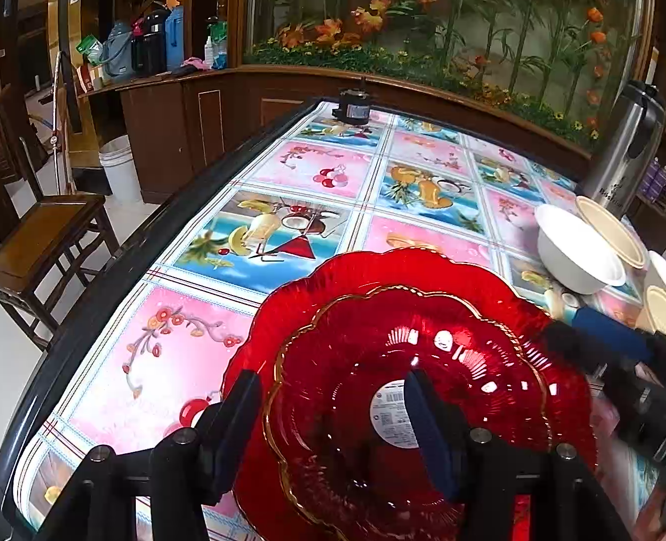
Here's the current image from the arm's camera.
**The point at (127,477) from the point at (106,165), distance?
a. 77.7 inches
b. 395.5 inches
c. 133.6 inches
d. 229.9 inches**
a.

**nearer the camera? the point at (153,341) or the point at (402,482)
a. the point at (153,341)
b. the point at (402,482)**
b.

**camera to the point at (127,477) longer than camera to the point at (527,352)?
a. Yes
b. No**
b.

**I need to know which is nearer the camera, the point at (226,521) or the point at (106,165).
a. the point at (226,521)
b. the point at (106,165)**
a.

**Report the depth value at the point at (487,319).
a. 4.7 inches
b. 7.1 inches**
b.

